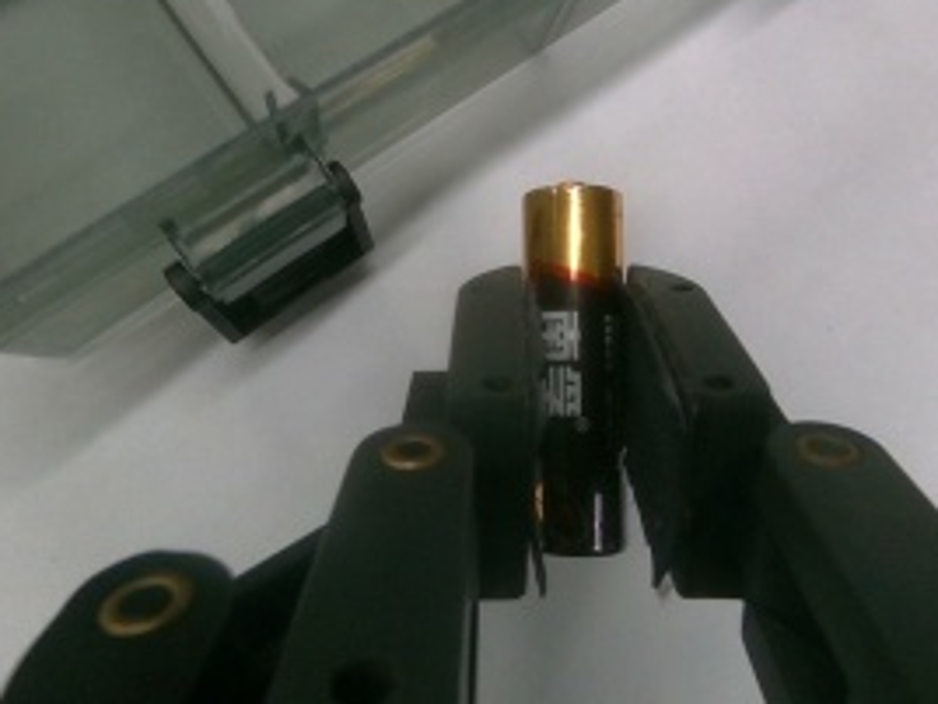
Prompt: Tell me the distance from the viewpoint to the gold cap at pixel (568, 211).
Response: Approximately 94 mm.

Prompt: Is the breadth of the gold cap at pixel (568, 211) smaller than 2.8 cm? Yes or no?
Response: Yes.

